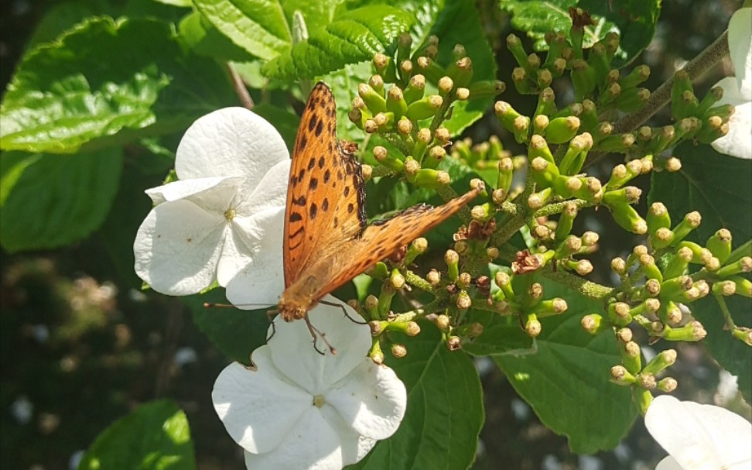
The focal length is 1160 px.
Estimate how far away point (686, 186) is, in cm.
22.7
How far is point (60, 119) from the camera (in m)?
0.25
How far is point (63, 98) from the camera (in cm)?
25.1
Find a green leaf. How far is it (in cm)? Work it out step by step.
Position in the image: (572, 379)
Endpoints: (538, 279), (600, 448)
Apparent size = √((600 − 538)² + (448 − 279)²) = 180 px
Physical size ≈ 3.9 cm
Depth = focal length × physical size / apparent size = 1160 × 3.9 / 180 = 25.1 cm
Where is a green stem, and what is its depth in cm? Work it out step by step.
Position in the image: (665, 90)
Endpoints: (586, 161), (727, 40)
Apparent size = √((727 − 586)² + (161 − 40)²) = 186 px
Physical size ≈ 3.5 cm
Depth = focal length × physical size / apparent size = 1160 × 3.5 / 186 = 21.8 cm
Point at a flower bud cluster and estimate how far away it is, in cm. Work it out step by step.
Position in the image: (416, 108)
Endpoints: (396, 173), (436, 38)
Apparent size = √((436 − 396)² + (173 − 38)²) = 141 px
Physical size ≈ 2.5 cm
Depth = focal length × physical size / apparent size = 1160 × 2.5 / 141 = 20.6 cm
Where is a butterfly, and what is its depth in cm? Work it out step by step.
Position in the image: (337, 214)
Endpoints: (314, 337), (328, 87)
Apparent size = √((328 − 314)² + (337 − 87)²) = 250 px
Physical size ≈ 4.1 cm
Depth = focal length × physical size / apparent size = 1160 × 4.1 / 250 = 19.0 cm
